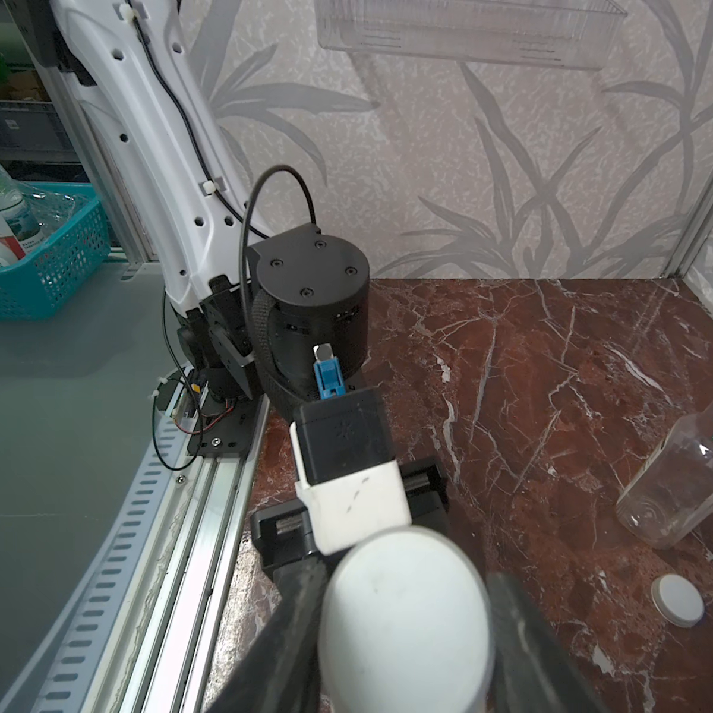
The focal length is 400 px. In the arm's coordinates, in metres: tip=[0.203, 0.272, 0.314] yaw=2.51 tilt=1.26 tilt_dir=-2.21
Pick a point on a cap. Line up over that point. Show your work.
Cap: pixel (403, 605)
Going straight down, the gripper lands at: (405, 588)
Error right in the picture ~ -0.001 m
Error up in the picture ~ -0.006 m
Picture right, in the arm's axes = (cos(yaw), sin(yaw)) = (cos(2.51), sin(2.51)) = (-0.807, 0.590)
Picture up, in the arm's axes = (-sin(yaw), cos(yaw)) = (-0.590, -0.807)
Move = error right * picture right + error up * picture up = -0.001 * (-0.807, 0.590) + (-0.006) * (-0.590, -0.807) = (0.004, 0.004) m
Goal = tip + move = (0.203, 0.272) + (0.004, 0.004) = (0.207, 0.276) m
Distance to move = sqrt(0.004**2 + 0.004**2) = 0.006 m
Lined up before the move (within 0.02 m)? 0.006 < 0.02, so yes
